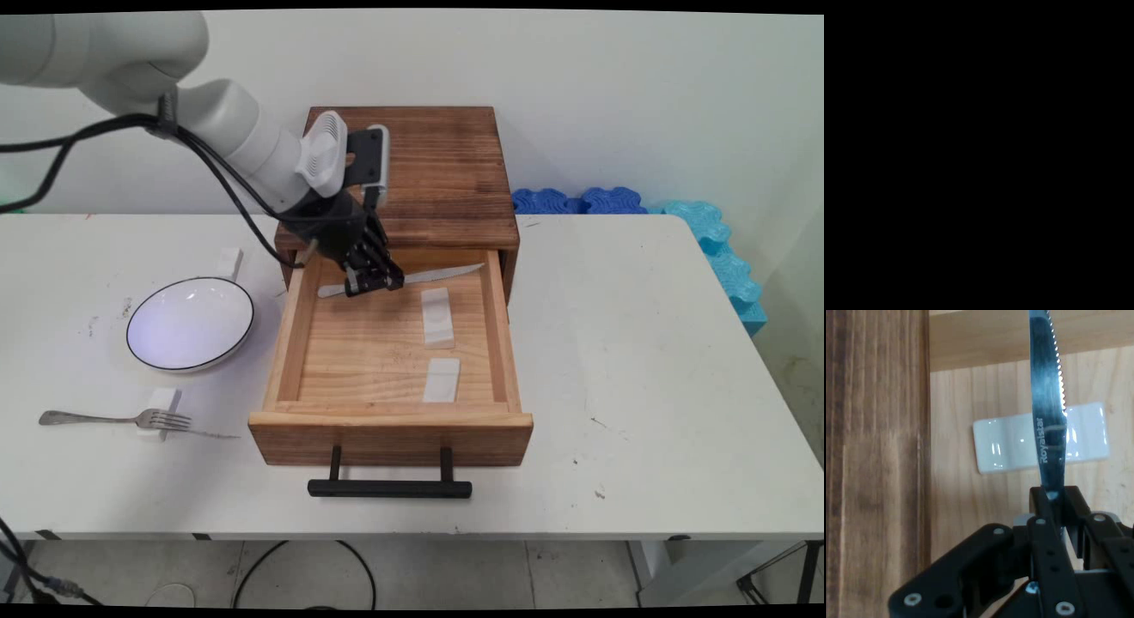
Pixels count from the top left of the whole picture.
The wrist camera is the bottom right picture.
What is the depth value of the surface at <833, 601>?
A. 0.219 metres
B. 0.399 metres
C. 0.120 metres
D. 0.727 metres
A.
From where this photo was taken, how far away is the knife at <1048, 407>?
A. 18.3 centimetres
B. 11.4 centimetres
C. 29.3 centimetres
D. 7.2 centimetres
A.
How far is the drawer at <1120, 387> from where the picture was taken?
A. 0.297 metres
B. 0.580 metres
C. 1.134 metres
A.
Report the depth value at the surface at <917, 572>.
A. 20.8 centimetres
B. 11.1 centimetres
A.
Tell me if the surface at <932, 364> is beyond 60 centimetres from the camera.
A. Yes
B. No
B.
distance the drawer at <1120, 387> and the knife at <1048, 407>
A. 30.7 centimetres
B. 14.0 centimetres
B.
